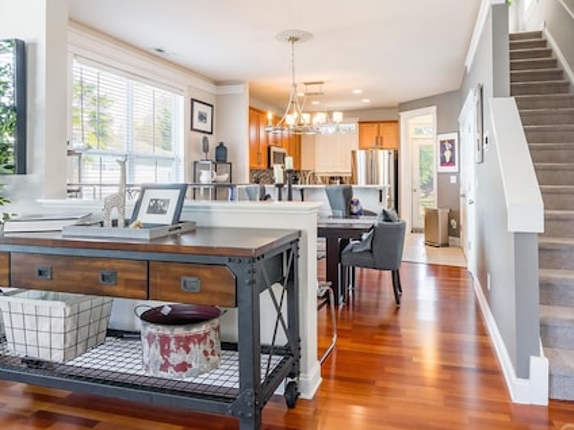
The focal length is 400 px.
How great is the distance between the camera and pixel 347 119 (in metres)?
8.50

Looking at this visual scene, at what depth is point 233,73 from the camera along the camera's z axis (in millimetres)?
5554

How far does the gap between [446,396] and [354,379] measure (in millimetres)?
504

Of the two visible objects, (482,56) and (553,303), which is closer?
(553,303)

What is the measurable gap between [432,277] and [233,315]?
2.98m

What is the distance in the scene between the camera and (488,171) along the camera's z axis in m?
2.99

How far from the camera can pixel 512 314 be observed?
214cm

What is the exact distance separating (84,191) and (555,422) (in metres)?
4.20

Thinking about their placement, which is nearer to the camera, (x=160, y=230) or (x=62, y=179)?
(x=160, y=230)

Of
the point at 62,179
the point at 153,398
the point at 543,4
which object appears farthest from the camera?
the point at 543,4

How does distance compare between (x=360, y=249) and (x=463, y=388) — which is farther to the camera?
(x=360, y=249)

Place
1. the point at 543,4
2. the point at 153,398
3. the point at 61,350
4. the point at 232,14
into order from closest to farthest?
the point at 153,398 → the point at 61,350 → the point at 232,14 → the point at 543,4

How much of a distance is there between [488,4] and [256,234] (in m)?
2.53

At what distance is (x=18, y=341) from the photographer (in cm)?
222

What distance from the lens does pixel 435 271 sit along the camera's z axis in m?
4.86

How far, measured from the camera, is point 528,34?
4.62m

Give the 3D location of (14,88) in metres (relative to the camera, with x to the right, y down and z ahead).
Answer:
(-1.69, -0.80, 2.67)

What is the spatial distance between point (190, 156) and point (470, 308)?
4.02 metres

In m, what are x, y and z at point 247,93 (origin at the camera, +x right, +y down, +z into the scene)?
(-0.58, -1.83, 6.06)

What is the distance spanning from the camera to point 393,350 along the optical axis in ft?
8.84

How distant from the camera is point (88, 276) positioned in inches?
71.6

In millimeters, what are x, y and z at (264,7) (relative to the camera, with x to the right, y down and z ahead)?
(-179, -1757, 3336)

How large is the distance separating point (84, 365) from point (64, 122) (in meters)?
1.60
